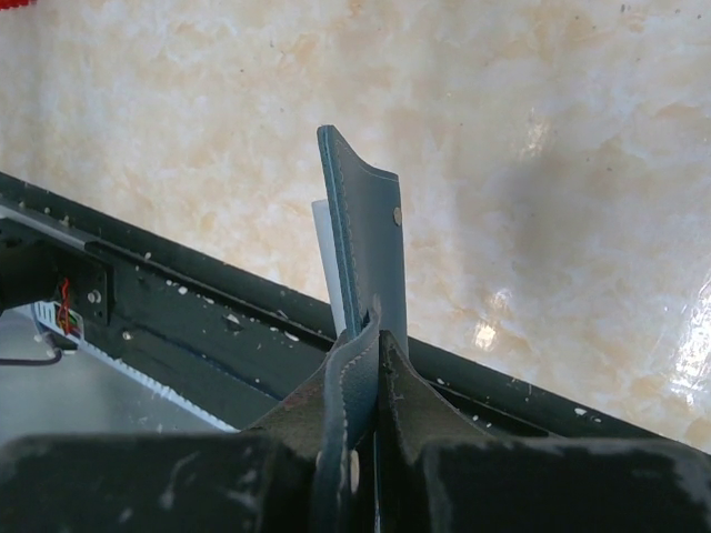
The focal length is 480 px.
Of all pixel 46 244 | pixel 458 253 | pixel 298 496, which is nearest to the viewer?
pixel 298 496

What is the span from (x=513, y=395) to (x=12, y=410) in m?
0.698

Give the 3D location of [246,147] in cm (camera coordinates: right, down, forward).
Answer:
(-8.5, -9.3, 38.2)

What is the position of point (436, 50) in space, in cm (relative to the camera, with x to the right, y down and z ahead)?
(4.9, -13.2, 29.0)

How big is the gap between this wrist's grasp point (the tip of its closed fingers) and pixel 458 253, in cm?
17.7

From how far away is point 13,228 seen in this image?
22.32 inches

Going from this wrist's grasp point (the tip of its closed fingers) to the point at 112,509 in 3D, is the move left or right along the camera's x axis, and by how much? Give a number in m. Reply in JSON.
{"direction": "left", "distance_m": 0.020}

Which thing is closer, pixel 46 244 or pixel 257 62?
pixel 257 62

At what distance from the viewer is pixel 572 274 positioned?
0.278 meters

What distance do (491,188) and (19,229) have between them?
53.6 centimetres

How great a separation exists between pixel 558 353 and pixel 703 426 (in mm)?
87

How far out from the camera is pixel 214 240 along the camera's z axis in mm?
421

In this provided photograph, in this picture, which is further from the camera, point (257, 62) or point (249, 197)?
point (249, 197)

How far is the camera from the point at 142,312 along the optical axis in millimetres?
491

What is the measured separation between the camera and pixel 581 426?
30.0cm

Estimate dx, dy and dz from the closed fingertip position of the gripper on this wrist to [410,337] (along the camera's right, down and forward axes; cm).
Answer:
(3.5, 2.9, 19.6)

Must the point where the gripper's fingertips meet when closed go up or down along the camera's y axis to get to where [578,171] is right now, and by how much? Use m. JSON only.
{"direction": "up", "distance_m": 0.075}

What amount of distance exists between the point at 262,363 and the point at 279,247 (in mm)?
109

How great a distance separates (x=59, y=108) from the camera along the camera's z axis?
489mm

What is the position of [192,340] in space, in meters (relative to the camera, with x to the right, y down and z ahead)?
(-0.153, 0.070, 0.463)

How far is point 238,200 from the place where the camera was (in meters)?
0.398

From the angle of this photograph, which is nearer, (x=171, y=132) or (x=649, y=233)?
(x=649, y=233)

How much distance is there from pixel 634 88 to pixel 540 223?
0.086 metres

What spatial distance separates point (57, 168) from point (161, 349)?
221 mm

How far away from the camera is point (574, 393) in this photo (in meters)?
0.293

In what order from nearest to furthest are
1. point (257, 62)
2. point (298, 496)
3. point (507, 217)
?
point (298, 496), point (507, 217), point (257, 62)

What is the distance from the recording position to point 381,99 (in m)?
0.315
